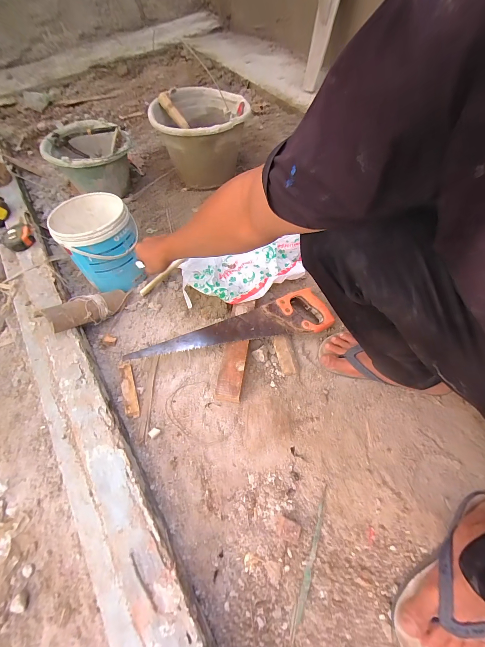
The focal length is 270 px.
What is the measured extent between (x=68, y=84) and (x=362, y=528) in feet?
7.254

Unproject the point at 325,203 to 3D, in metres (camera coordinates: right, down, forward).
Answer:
(0.067, -0.096, 0.214)

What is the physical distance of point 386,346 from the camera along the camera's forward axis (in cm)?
39.2

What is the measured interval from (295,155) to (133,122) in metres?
1.383

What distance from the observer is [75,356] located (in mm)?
550

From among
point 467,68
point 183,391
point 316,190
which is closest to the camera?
point 467,68

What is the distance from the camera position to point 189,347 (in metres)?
0.567

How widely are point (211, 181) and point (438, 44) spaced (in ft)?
2.954

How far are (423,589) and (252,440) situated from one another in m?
0.324

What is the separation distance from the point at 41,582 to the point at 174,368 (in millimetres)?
406

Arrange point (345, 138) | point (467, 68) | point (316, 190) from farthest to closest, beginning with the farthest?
point (316, 190), point (345, 138), point (467, 68)

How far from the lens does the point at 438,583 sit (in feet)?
1.255

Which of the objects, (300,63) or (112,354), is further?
(300,63)

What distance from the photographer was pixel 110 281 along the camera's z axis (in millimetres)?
698

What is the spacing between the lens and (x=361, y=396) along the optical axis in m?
0.568

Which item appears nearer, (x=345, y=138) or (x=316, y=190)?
(x=345, y=138)

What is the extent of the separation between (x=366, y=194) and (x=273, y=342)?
1.444ft

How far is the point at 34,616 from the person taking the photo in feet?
1.388

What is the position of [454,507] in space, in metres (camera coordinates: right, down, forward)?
(0.363, 0.315, 0.456)

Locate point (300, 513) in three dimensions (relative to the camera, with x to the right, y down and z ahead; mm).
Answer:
(102, 334, 470)

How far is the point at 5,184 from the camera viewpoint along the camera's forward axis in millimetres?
839

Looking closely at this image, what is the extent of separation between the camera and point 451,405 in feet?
1.742

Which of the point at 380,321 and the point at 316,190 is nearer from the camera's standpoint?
the point at 316,190
